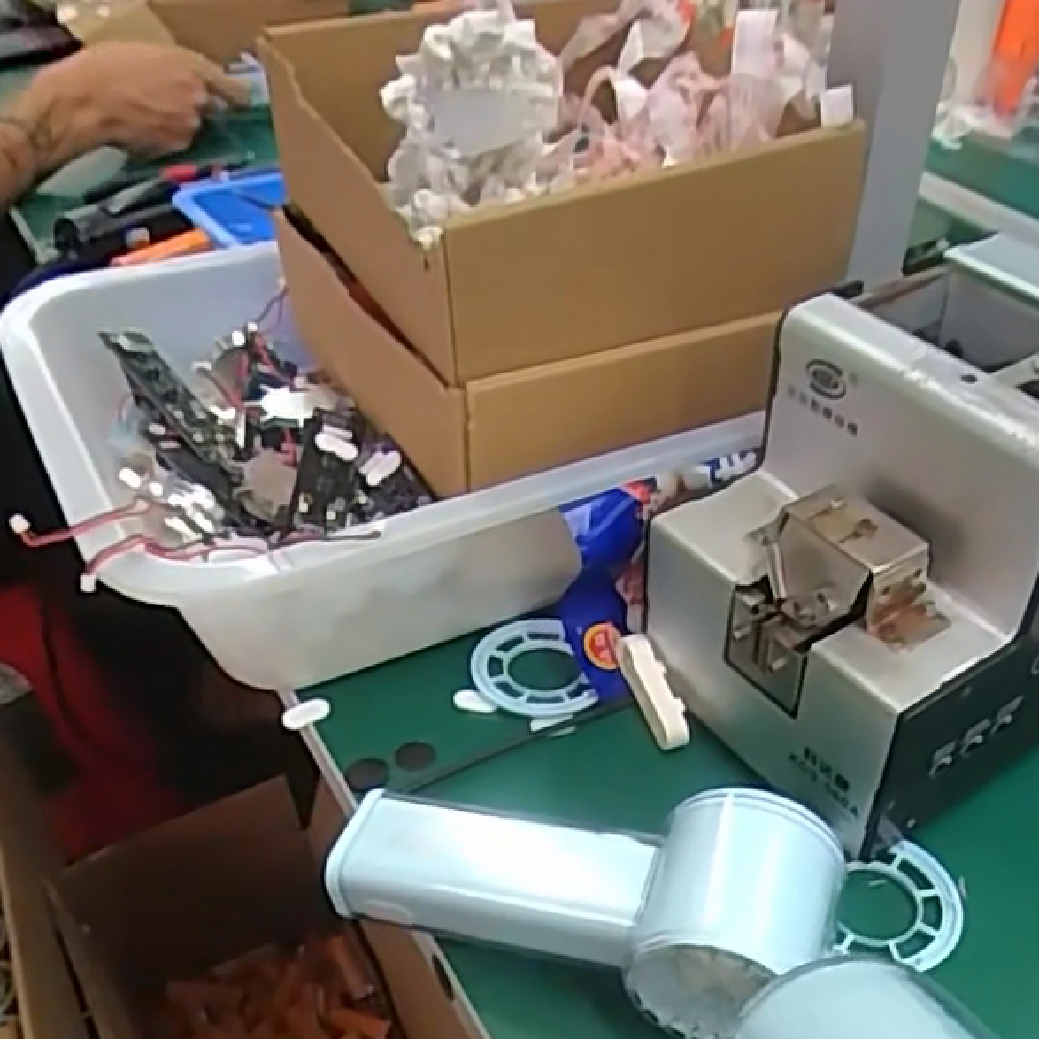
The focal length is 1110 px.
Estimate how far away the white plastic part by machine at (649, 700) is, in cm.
43.5
